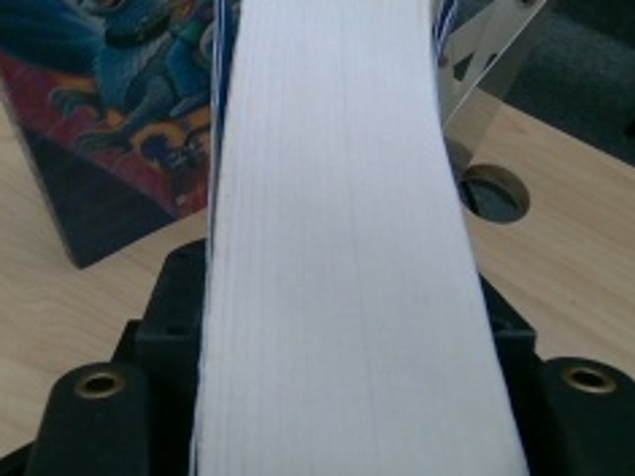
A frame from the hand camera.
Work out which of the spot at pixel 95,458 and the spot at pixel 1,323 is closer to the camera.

the spot at pixel 95,458

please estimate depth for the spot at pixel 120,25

0.240 m

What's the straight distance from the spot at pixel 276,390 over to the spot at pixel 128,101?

0.234 m

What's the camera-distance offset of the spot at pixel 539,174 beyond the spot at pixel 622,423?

0.355 m

